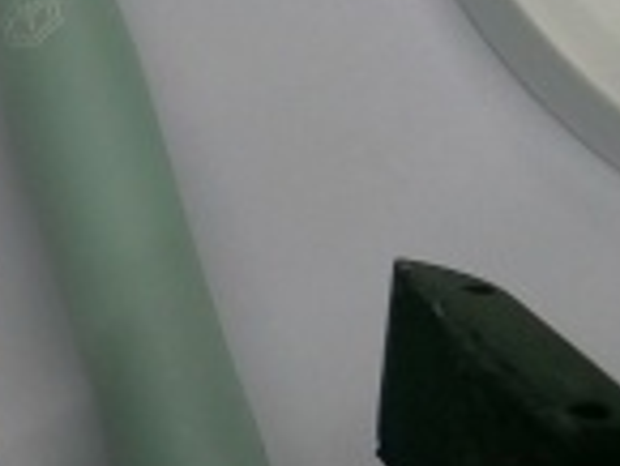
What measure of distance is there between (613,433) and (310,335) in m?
0.09

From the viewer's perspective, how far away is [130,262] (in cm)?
13.8

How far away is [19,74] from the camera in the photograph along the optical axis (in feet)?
0.49

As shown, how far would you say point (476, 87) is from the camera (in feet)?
0.63

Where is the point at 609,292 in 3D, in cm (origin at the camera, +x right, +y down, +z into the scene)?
(5.1, 1.1, 18.1)

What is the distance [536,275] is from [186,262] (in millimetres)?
69

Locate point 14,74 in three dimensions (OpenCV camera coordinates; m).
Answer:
(-0.049, -0.027, 0.152)

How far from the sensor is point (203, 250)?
16.7cm

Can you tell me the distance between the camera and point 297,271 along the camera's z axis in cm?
16.9

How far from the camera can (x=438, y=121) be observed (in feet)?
0.61

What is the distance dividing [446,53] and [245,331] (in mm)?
70

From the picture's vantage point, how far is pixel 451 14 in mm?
196

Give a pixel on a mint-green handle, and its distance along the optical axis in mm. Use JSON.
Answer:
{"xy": [104, 173], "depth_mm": 143}

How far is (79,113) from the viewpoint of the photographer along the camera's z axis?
14.6 centimetres

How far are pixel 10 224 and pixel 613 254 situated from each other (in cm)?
10.9
